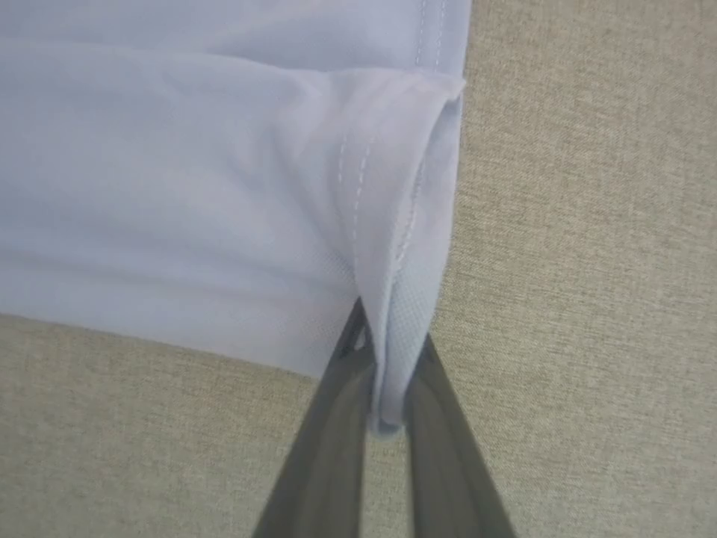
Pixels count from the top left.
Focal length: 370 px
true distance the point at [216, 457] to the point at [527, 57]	0.190 meters
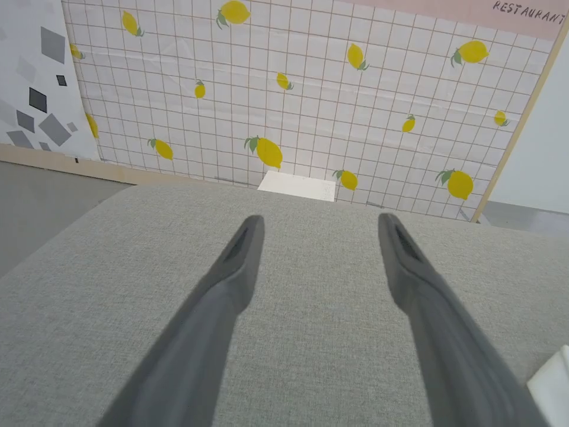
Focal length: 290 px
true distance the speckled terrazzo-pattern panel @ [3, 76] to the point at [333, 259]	1.210 meters
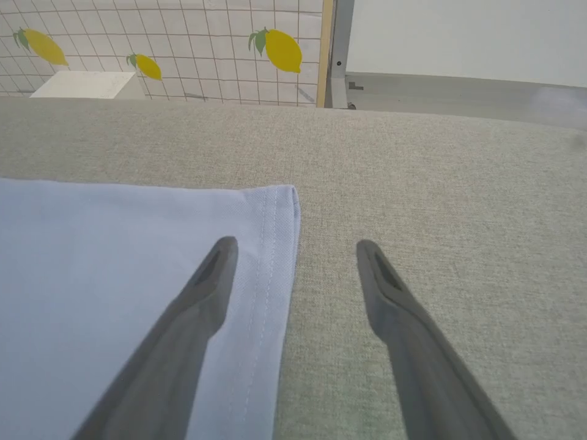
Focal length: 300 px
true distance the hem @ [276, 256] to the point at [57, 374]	0.104 meters
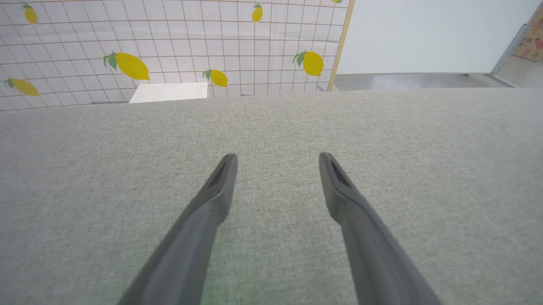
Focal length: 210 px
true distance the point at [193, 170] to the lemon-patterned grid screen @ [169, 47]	0.616 meters
